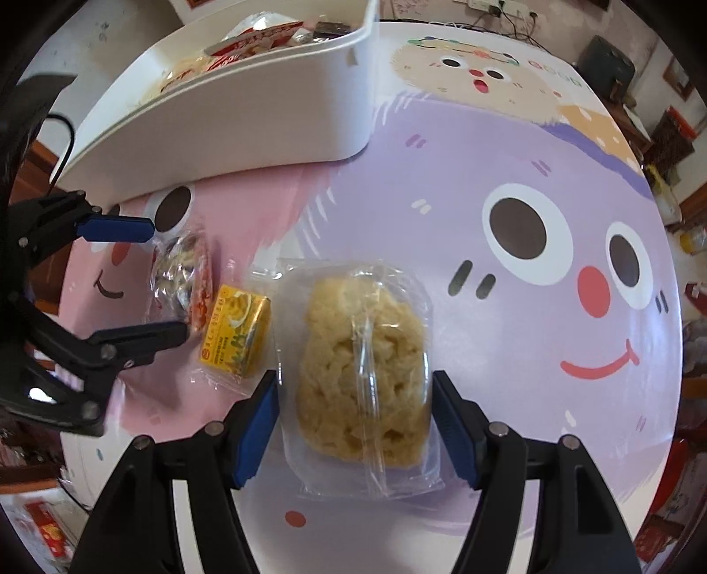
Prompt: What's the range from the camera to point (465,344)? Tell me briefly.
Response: Around 12.2 centimeters.

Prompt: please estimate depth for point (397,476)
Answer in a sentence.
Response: Point (397,476) sits about 10.5 centimeters away.

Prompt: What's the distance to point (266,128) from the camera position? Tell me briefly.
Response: Close to 11.4 centimeters.

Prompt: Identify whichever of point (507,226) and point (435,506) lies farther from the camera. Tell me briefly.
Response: point (507,226)

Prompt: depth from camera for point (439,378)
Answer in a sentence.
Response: The depth is 10.2 centimeters.

